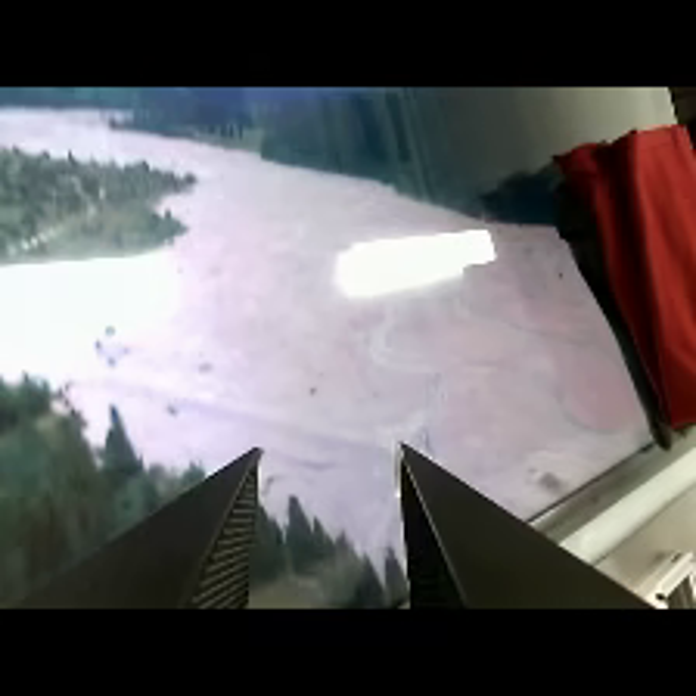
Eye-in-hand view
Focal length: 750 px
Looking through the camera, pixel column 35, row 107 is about 44.5 cm away.
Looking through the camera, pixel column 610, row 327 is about 88.0 cm away.
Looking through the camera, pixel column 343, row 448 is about 57.0 cm away.
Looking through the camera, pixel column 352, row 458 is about 57.5 cm away.
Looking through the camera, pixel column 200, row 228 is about 50.9 cm away.
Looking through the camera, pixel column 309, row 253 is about 57.5 cm away.
